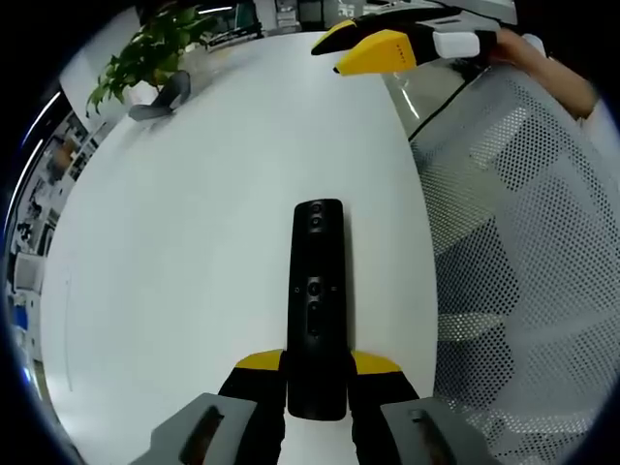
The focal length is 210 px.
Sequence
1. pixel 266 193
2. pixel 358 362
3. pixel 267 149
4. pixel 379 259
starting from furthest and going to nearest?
pixel 267 149 → pixel 266 193 → pixel 379 259 → pixel 358 362

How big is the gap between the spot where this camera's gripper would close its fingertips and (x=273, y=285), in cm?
4.6

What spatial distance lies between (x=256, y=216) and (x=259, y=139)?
0.372ft

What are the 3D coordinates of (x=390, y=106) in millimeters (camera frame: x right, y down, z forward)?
(102, -212, 235)

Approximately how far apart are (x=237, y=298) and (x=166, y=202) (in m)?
0.155

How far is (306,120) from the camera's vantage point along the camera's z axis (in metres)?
0.220

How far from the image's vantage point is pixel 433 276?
141mm

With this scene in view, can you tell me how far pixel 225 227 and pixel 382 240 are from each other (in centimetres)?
13.3

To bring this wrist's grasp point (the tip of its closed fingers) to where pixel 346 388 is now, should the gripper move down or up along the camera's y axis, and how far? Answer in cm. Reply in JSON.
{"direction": "down", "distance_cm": 3.0}

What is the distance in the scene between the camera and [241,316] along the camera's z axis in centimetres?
13.7

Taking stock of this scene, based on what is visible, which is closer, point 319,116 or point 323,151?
point 323,151

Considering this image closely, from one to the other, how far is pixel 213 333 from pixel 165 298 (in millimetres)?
63

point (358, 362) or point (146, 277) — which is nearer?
point (358, 362)

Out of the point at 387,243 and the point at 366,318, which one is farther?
the point at 387,243

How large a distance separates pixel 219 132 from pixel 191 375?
0.953 ft

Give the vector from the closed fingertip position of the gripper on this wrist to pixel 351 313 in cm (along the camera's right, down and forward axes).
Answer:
(2.3, -0.7, 1.1)

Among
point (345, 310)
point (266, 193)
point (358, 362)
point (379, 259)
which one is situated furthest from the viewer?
point (266, 193)

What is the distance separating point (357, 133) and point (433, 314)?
20.2cm

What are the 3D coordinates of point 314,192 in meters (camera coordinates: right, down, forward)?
(-0.006, -0.050, 0.174)

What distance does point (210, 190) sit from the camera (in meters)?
0.184

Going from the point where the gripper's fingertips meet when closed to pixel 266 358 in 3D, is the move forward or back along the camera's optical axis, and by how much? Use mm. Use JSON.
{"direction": "back", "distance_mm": 36}

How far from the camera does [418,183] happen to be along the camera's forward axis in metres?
0.176

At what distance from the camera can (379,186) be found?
17.5cm

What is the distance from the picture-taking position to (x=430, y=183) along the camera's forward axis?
0.608 ft

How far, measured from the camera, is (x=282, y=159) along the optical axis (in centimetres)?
19.3

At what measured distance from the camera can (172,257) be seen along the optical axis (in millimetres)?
157

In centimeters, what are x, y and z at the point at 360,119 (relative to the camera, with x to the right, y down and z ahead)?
(4.9, -16.5, 21.8)
